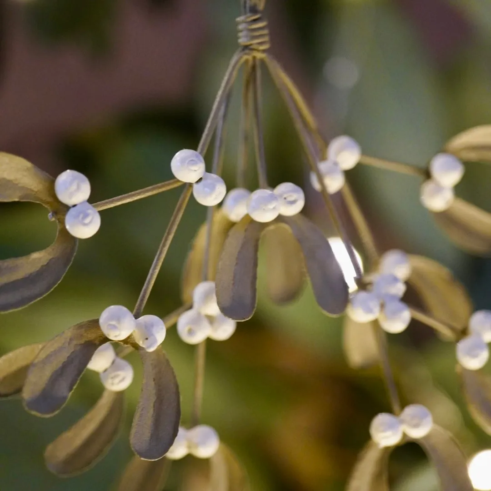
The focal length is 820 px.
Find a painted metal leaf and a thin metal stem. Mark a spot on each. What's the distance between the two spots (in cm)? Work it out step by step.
Painted metal leaf: at (156, 408), depth ≈ 22.6 cm
Thin metal stem: at (137, 195), depth ≈ 23.9 cm
Offset across the image ≈ 6.0 cm
Depth offset = 23.9 - 22.6 = 1.3 cm
Distance = √(offset across the image² + depth offset²) = √(6.0² + 1.3²) = 6.1 cm
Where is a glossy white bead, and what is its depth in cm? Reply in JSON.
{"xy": [117, 323], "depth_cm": 22.8}
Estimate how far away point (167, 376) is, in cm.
23.2
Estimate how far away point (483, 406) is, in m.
0.27
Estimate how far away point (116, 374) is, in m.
0.26
